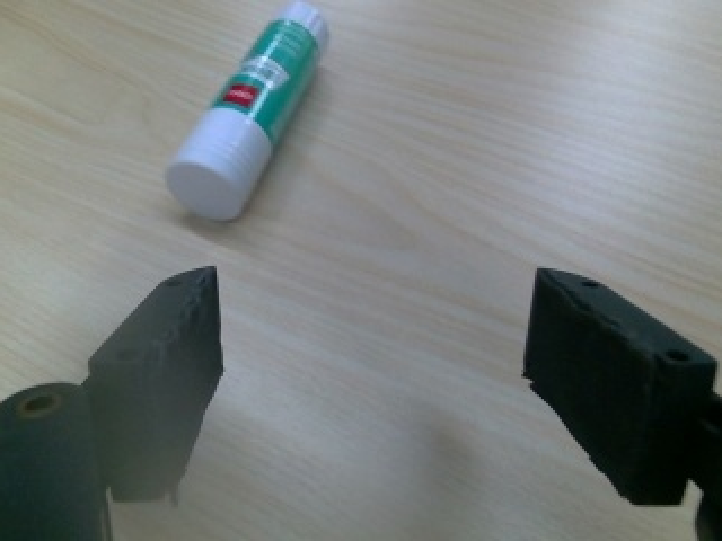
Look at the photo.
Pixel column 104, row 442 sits 6.5 cm from the camera.
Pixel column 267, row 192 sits 16.9 cm from the camera.
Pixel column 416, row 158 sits 18.7 cm from the camera.
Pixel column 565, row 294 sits 8.9 cm from the camera.
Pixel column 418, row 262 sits 16.1 cm from the camera.
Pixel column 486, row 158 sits 19.1 cm from the camera.
